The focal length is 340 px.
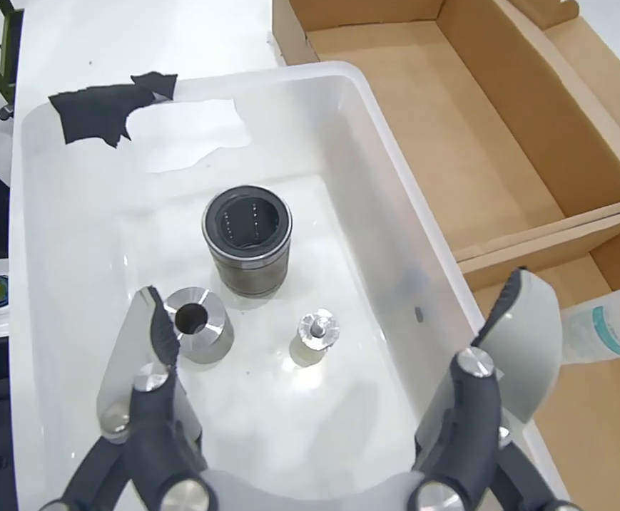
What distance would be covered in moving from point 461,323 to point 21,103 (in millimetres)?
402

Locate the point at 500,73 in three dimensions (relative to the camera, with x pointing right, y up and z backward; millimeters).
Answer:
(192, 186, -340)

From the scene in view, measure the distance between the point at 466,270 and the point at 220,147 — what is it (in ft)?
0.593

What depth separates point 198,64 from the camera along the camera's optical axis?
1.139 ft

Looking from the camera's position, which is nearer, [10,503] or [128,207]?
[128,207]

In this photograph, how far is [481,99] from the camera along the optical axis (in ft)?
1.180

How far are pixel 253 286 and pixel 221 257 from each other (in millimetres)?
38

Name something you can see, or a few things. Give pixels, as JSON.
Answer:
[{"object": "steel sleeve", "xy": [249, 242]}, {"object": "clear tub", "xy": [374, 117]}]

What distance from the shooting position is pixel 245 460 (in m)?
0.208

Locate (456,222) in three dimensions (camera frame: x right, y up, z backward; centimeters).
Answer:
(12.4, 2.8, -29.1)

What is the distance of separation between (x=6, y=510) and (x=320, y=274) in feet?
1.844

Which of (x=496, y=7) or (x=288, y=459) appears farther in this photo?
(x=496, y=7)

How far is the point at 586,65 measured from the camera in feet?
1.393

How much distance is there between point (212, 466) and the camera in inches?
8.12

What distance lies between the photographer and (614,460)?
218 millimetres

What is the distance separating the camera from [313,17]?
36.7 cm

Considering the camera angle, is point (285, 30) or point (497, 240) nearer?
point (497, 240)

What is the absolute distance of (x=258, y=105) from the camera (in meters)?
0.213
